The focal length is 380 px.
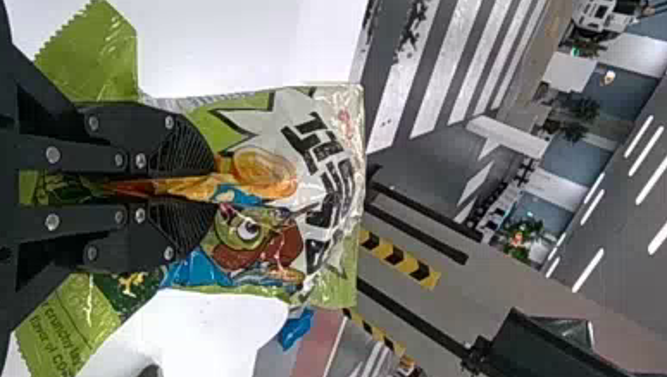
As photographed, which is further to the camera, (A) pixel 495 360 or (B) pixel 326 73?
(A) pixel 495 360

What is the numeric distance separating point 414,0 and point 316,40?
1972mm

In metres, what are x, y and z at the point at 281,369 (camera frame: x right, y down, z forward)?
(-0.453, 1.580, 3.244)

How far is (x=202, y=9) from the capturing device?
1.042ft

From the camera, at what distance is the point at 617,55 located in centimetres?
1119.3

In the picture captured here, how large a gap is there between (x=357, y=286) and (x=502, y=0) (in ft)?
10.521

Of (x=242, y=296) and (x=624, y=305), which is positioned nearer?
(x=242, y=296)

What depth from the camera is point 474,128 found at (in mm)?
4665

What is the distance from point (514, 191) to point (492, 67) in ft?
28.055

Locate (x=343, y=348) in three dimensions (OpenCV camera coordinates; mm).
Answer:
(125, 1997, 4644)

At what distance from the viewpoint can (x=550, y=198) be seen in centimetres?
1298.3

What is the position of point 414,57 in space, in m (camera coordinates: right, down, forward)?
(0.538, -0.875, 2.488)

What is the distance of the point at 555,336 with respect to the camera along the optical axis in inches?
54.67

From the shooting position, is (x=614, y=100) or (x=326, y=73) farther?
(x=614, y=100)

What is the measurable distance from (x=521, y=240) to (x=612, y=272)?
3.822 m

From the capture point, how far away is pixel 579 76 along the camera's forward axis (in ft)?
23.765

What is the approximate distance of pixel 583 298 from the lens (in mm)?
2512

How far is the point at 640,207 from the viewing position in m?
6.622

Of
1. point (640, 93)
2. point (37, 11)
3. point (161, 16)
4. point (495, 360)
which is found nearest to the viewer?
point (37, 11)

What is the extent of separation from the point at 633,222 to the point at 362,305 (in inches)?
247.79

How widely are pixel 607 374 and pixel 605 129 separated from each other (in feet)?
43.243

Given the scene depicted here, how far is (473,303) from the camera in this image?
223.6 centimetres

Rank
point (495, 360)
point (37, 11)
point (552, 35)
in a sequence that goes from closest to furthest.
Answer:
point (37, 11) < point (495, 360) < point (552, 35)
